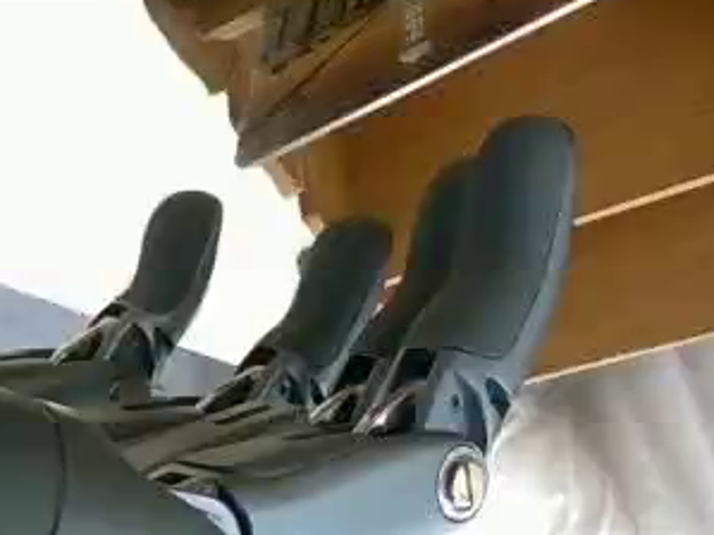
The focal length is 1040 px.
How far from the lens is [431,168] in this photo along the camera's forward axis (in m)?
0.199

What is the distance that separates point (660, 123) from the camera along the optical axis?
185mm

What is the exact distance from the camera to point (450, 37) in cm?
12.2

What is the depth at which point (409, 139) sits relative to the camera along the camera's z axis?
0.664 ft

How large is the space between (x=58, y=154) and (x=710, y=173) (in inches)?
10.62

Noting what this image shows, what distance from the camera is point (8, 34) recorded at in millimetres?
318

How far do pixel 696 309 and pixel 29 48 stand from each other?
8.86 inches

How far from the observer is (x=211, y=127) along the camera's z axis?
0.388 m

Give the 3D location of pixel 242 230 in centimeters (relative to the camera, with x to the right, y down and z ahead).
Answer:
(-5.1, -1.7, 46.7)

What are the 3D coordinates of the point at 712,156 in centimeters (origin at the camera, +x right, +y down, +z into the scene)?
(6.3, -2.0, 17.9)

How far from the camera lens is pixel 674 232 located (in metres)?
0.207

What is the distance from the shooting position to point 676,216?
208 millimetres
